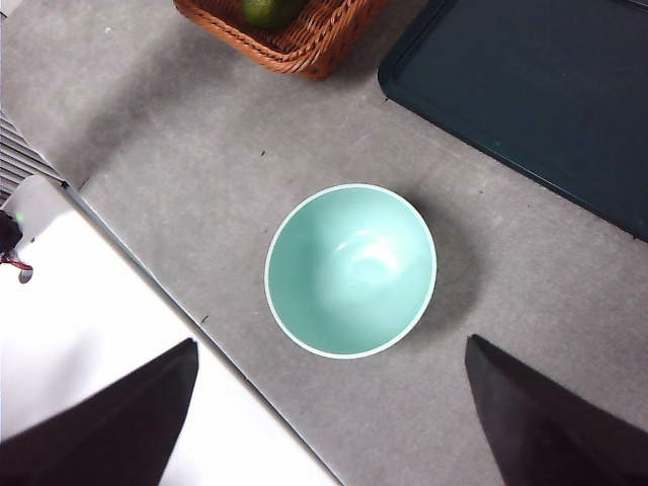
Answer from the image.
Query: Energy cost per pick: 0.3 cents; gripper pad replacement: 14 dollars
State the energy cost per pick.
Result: The energy cost per pick is 0.3 cents.
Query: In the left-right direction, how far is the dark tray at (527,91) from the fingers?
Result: Right 15 cm
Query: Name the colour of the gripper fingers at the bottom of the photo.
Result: The gripper fingers are black.
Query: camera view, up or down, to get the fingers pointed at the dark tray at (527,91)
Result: Up
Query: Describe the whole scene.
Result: A pale mint-green bowl sits empty on a grey surface, with a dark tray at the upper right and part of a brown woven basket holding something green at the top. A bright white surface fills the lower left, and two black gripper fingers reach in from the bottom edge.
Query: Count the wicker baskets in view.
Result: There is one wicker basket in view.
